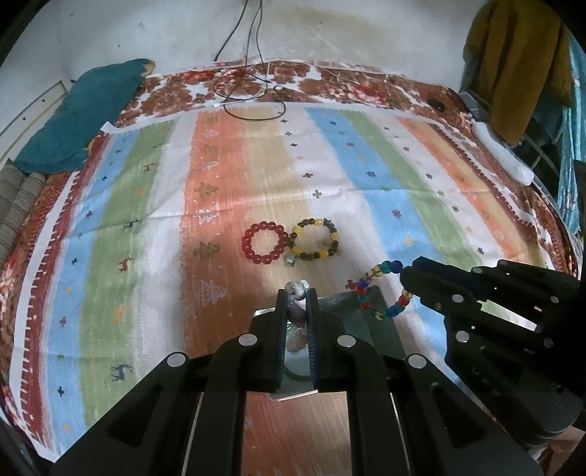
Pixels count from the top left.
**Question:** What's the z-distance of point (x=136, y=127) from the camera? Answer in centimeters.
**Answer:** Around 52.2 centimeters

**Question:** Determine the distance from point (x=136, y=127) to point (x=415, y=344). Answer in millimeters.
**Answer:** Around 845 millimeters

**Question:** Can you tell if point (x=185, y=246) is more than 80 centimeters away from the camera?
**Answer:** No

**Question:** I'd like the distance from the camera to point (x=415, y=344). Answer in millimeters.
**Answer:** Around 254 millimeters

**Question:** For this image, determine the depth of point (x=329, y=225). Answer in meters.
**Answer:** Around 0.367 meters

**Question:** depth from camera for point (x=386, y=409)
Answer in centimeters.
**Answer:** Around 4.4 centimeters

